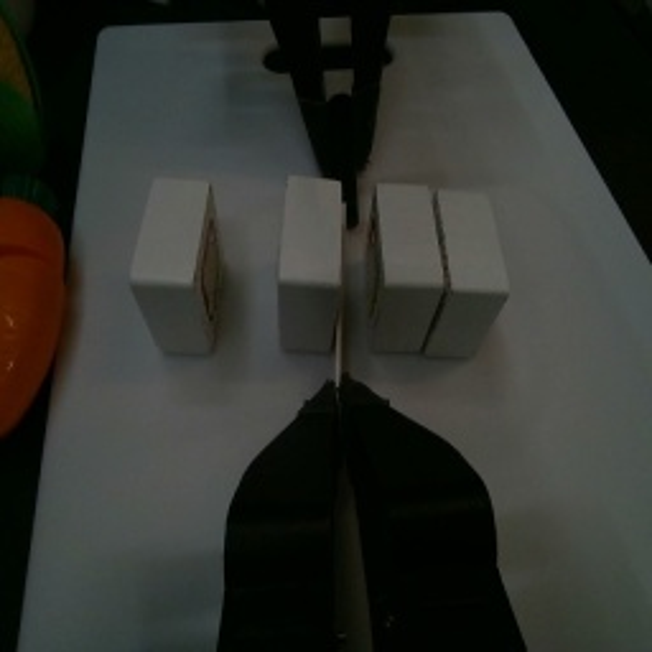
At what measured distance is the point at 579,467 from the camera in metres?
0.161

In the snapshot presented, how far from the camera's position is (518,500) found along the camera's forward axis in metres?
0.154

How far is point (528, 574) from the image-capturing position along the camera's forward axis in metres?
0.145

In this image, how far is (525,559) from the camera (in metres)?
0.147

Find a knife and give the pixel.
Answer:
[342,306]

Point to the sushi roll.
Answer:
(311,258)
